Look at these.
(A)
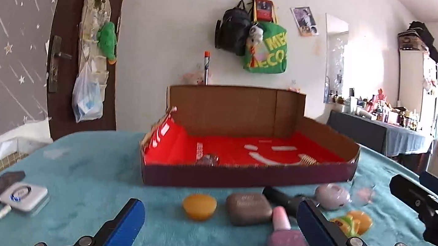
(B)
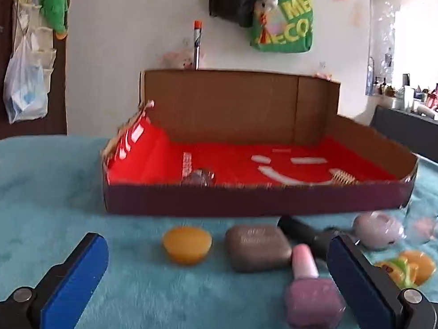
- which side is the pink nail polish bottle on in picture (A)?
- right
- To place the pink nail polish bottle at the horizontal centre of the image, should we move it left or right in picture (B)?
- left
